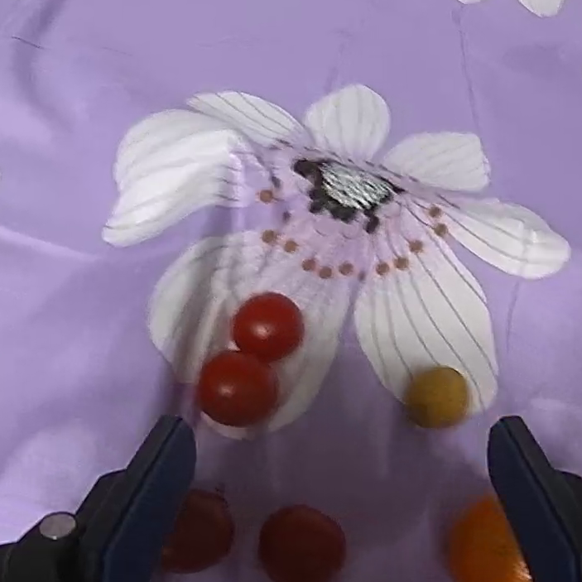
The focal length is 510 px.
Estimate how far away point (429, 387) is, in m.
0.189
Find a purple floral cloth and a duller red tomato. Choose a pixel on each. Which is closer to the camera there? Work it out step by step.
Purple floral cloth: at (313, 41), depth ≈ 33.4 cm
Duller red tomato: at (266, 322), depth ≈ 17.8 cm
Compare the depths: 17.8 < 33.4
Closer to the camera: duller red tomato
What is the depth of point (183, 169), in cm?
19.9
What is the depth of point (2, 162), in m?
0.198
